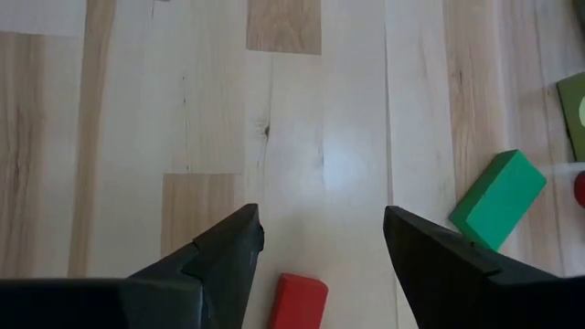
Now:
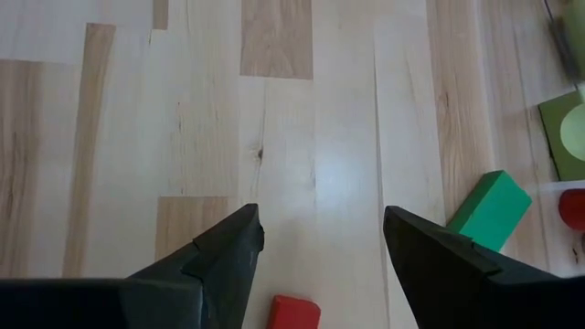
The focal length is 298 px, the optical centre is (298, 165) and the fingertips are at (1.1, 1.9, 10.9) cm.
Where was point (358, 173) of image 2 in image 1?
[367, 151]
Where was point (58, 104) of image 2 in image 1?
[60, 78]
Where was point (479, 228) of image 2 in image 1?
[490, 209]
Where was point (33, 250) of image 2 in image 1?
[40, 228]
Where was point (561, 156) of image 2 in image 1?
[579, 136]
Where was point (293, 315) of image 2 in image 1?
[300, 295]
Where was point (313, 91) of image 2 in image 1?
[322, 67]
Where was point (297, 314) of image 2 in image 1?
[303, 293]
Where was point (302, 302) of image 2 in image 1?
[309, 281]
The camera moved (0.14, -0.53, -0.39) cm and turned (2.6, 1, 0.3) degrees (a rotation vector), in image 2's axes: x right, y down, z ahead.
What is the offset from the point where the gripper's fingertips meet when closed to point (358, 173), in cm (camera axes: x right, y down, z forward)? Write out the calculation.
In image 1: (367, 151)
Lens distortion: small
Without the rotation = (367, 151) rotated by (-2.6, -1, -0.3) degrees = (361, 164)
Disparity in y = 164 - 173 = -9 px, too small to triangulate
Estimated depth: about 18.6 cm
Right of the camera = (x - centre x) * depth / focal length = (358 - 298) * 18.6 / 298 = 3.7 cm
Down from the camera = (y - centre y) * depth / focal length = (173 - 165) * 18.6 / 298 = 0.5 cm
Offset = (right, down, depth) - fingertips = (3.7, 0.5, 18.6) - (1.1, 1.9, 10.9) = (2.6, -1.4, 7.7) cm
Would the fingertips close on that exact spot? no
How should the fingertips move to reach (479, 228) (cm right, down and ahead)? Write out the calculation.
In image 1: (490, 209)
Lens distortion: small
Without the rotation = (490, 209) rotated by (-2.6, -1, -0.3) degrees = (484, 221)
Disparity in y = 221 - 228 = -7 px, too small to triangulate
Estimated depth: about 18.1 cm
Right of the camera = (x - centre x) * depth / focal length = (479 - 298) * 18.1 / 298 = 11.0 cm
Down from the camera = (y - centre y) * depth / focal length = (228 - 165) * 18.1 / 298 = 3.8 cm
Offset = (right, down, depth) - fingertips = (11.0, 3.8, 18.1) - (1.1, 1.9, 10.9) = (9.9, 1.9, 7.2) cm
Would the fingertips close on that exact spot? no
